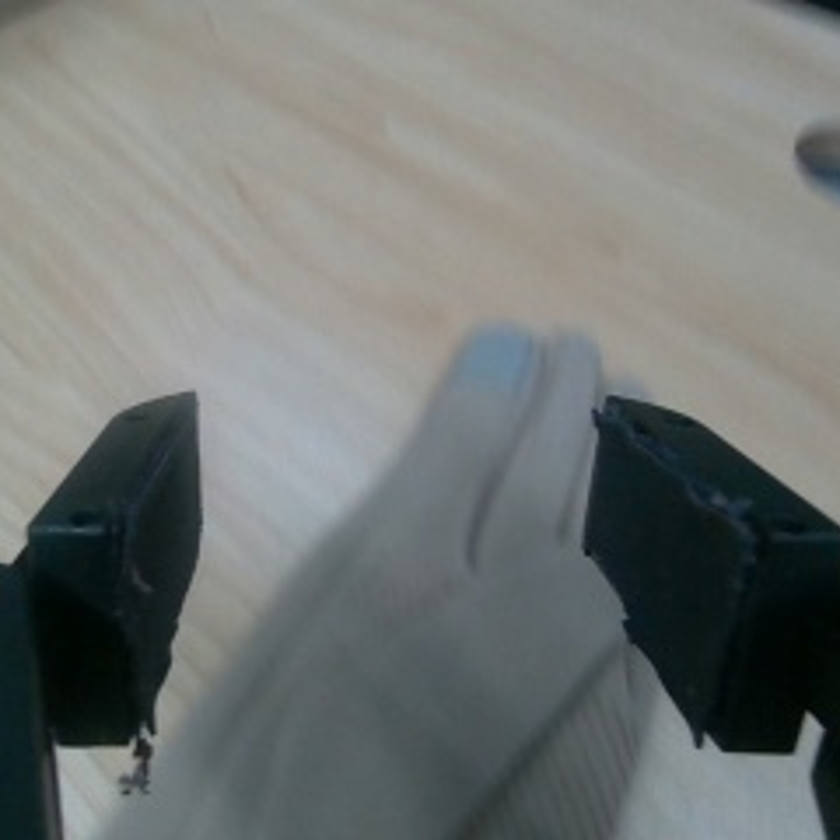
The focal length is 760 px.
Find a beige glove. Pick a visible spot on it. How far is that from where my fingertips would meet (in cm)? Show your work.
Where the fingertips would meet: at (380, 463), depth ≈ 11.2 cm
Beige glove: at (421, 708), depth ≈ 16.9 cm
Forward = object depth - fingertip depth = 16.9 - 11.2 = 5.7 cm
Right of the fingertips ≈ 1.4 cm
Down from the fingertips ≈ 5.8 cm
Total distance = √(forward² + right² + down²) = √(5.7² + 1.4² + 5.8²) = 8.3 cm
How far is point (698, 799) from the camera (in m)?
0.160
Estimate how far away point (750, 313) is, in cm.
23.4
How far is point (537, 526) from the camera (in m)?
0.193
